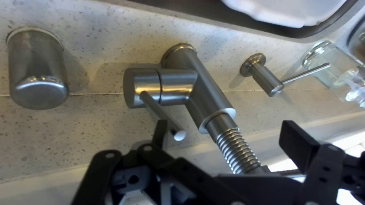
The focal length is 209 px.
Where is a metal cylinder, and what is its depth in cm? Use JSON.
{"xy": [38, 71], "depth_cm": 17.0}
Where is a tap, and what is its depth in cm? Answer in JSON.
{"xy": [205, 88], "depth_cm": 24.0}
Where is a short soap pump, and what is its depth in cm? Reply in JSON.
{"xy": [265, 74], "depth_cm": 36.1}
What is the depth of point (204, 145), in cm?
30.3
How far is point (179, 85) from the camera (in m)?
0.231
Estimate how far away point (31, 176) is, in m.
0.191
